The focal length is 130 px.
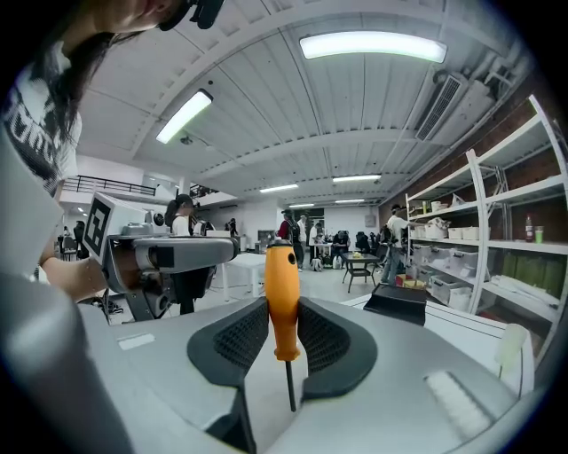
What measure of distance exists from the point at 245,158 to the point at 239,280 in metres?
2.829

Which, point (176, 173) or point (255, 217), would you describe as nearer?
point (176, 173)

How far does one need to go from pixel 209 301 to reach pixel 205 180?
347.9 cm

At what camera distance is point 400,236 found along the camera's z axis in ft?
7.248

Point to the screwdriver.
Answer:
[282, 298]

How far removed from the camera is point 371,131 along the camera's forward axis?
178.0 cm

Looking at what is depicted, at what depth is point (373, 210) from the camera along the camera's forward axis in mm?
5213

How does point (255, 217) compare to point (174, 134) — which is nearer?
point (174, 134)

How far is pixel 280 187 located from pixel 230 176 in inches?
63.16

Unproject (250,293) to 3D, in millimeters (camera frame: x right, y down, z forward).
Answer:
(-613, 1177, 2357)

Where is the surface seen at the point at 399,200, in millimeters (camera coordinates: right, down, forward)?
(4156, -1065, 3848)

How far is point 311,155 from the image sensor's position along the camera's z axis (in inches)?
110.86

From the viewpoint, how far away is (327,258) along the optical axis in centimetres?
415.7

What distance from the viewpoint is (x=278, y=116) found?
67.53 inches

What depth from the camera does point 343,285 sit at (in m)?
2.639

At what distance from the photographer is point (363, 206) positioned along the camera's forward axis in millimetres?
5307

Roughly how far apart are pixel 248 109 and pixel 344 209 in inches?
202.14

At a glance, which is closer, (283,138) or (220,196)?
(283,138)
